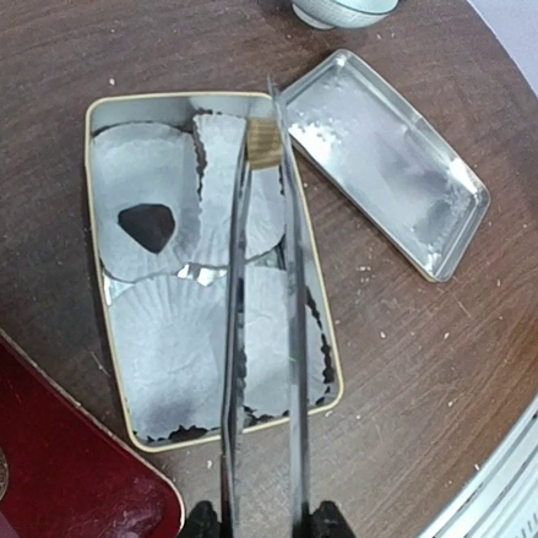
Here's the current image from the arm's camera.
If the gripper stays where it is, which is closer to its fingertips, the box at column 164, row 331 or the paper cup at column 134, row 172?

The box.

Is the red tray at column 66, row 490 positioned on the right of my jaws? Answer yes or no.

No.

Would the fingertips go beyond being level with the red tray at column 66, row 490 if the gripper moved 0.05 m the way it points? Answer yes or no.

No.

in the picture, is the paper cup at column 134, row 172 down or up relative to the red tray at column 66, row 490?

Up.

